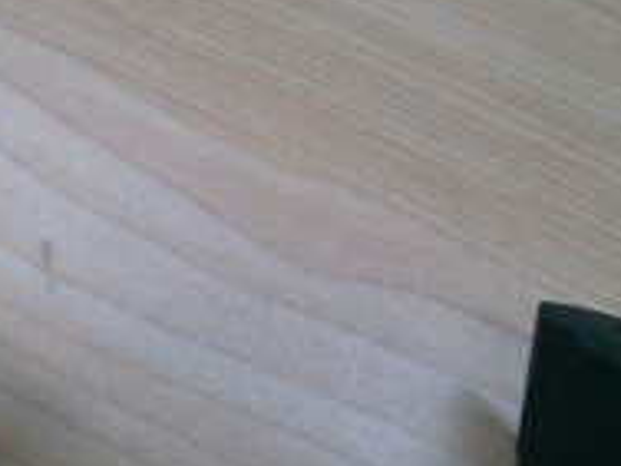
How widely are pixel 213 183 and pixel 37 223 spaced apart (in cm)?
3.1

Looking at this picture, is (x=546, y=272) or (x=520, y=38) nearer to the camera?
(x=546, y=272)

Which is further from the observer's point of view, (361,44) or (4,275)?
(361,44)

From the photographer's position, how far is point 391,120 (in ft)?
0.457

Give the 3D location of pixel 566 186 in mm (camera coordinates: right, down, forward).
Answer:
(44, -8, 137)

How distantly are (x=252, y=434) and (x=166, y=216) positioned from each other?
0.131 ft

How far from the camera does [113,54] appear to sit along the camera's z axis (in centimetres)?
13.9

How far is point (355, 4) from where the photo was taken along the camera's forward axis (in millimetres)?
156

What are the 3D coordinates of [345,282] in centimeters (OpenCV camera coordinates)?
(0.5, 0.8, 11.9)

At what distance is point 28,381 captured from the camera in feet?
0.330

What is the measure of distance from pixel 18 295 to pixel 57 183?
23 mm

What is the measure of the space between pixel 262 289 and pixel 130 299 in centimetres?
2.1

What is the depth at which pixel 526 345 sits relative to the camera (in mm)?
118

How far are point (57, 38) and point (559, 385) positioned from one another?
0.110 m

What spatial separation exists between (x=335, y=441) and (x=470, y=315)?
3.1 centimetres

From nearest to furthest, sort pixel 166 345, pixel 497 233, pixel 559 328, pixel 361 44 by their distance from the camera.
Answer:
pixel 559 328
pixel 166 345
pixel 497 233
pixel 361 44

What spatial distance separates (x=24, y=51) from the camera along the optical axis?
136 mm

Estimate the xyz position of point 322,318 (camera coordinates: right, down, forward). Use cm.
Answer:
(0.1, 1.4, 11.4)

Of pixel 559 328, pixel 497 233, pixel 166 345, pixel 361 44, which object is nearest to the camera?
pixel 559 328

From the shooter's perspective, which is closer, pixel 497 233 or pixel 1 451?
pixel 1 451

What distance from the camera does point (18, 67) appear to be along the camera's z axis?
13.4 cm

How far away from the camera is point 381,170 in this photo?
0.133 m

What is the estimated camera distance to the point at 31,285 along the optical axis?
0.358 ft
